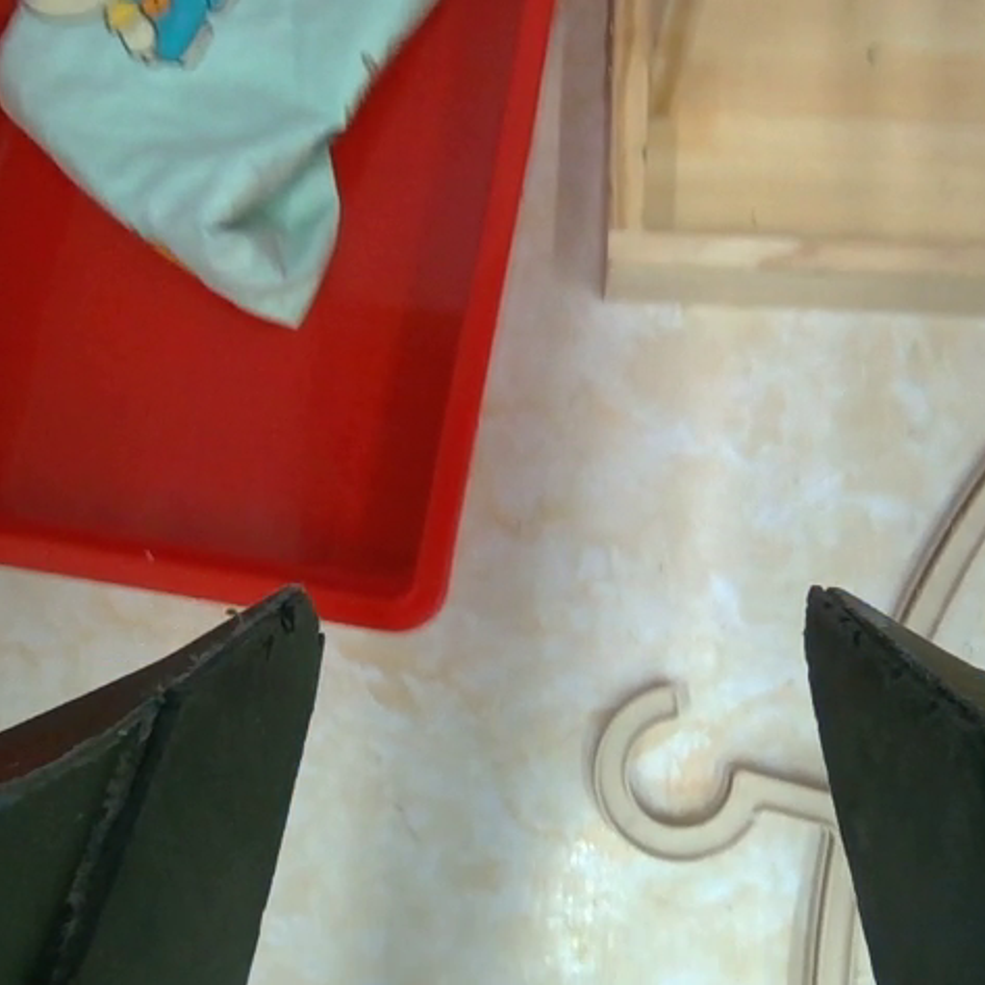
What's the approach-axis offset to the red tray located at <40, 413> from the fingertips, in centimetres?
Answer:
23.5 centimetres
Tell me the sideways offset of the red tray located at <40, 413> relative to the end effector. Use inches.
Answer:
10.2 inches left
